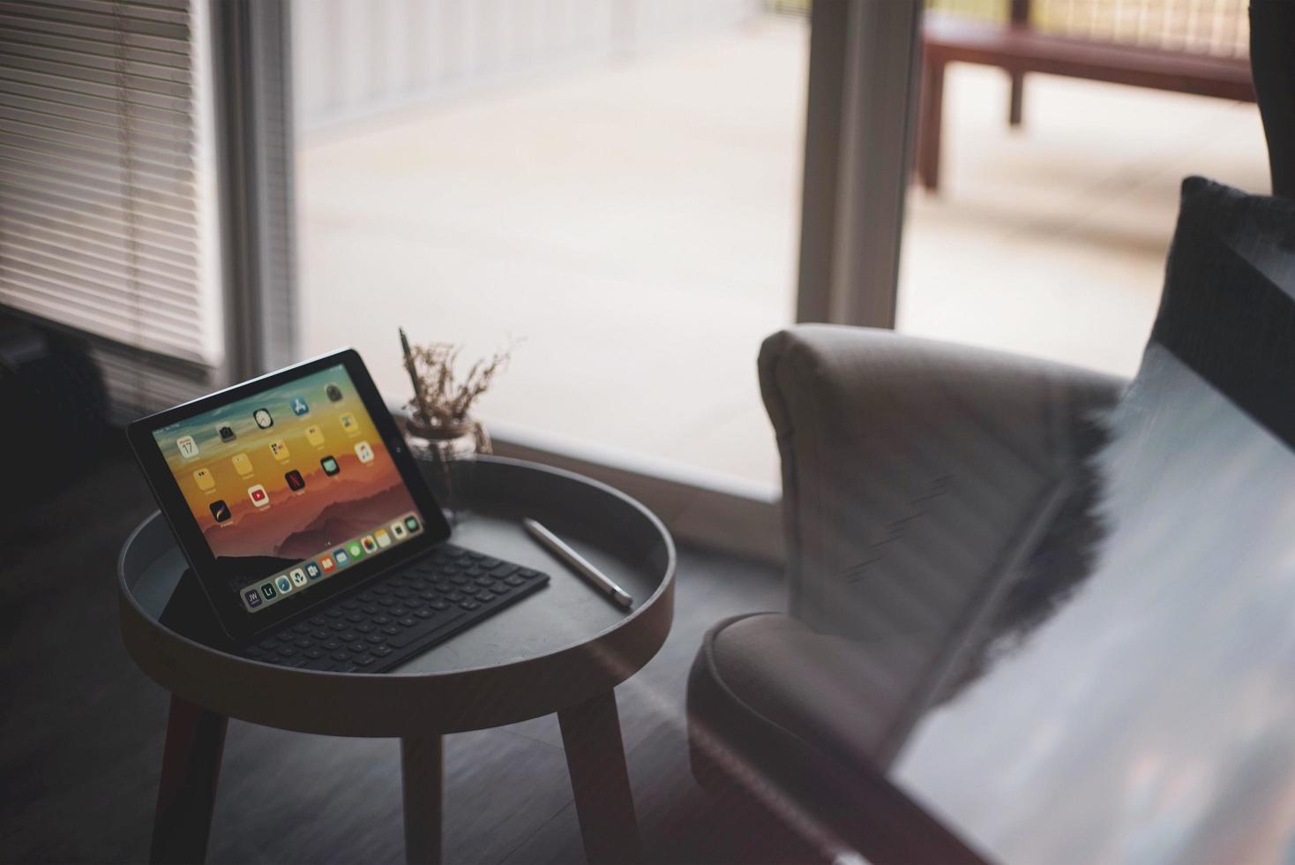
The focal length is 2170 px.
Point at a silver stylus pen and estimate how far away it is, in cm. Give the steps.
Location: (578, 562)
Edge pixels: (523, 520), (631, 604)
Span in pixels = √((631 - 523)² + (604 - 520)²) = 137 px
Physical span ≈ 10.5 cm
Distance from the camera = focal length × physical span / span in pixels = 2170 × 10.5 / 137 = 166.3 cm
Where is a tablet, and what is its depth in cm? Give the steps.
Location: (288, 490)
Edge pixels: (151, 485), (430, 492)
Span in pixels = √((430 - 151)² + (492 - 485)²) = 279 px
Physical span ≈ 20.6 cm
Distance from the camera = focal length × physical span / span in pixels = 2170 × 20.6 / 279 = 160.2 cm
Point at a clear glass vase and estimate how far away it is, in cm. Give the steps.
Location: (450, 462)
Edge pixels: (442, 426), (457, 522)
Span in pixels = √((457 - 442)² + (522 - 426)²) = 97 px
Physical span ≈ 7.7 cm
Distance from the camera = focal length × physical span / span in pixels = 2170 × 7.7 / 97 = 172.3 cm
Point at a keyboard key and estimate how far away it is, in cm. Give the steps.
Location: (422, 629)
Edge pixels: (389, 645), (461, 613)
Span in pixels = √((461 - 389)² + (645 - 613)²) = 79 px
Physical span ≈ 5.6 cm
Distance from the camera = focal length × physical span / span in pixels = 2170 × 5.6 / 79 = 153.8 cm
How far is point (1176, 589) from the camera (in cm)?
138.4
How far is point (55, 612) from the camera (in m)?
2.190
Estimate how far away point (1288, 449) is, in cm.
146.9
